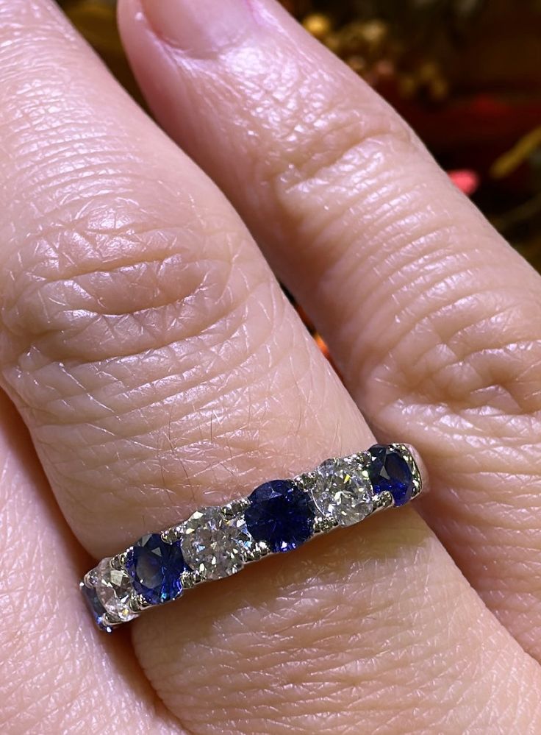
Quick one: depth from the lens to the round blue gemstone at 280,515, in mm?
about 59 millimeters

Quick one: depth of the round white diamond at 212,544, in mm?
about 59 millimeters

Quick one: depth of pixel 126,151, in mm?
about 65 millimeters

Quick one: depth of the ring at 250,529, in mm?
about 59 millimeters

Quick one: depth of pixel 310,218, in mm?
about 71 millimeters

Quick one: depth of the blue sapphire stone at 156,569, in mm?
about 59 millimeters

